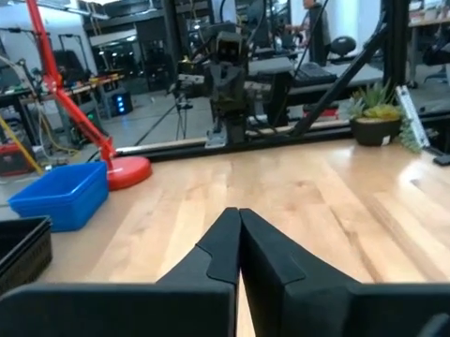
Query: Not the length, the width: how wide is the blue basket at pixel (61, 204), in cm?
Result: Approximately 17cm
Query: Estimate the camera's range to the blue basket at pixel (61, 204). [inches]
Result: Approximately 19in
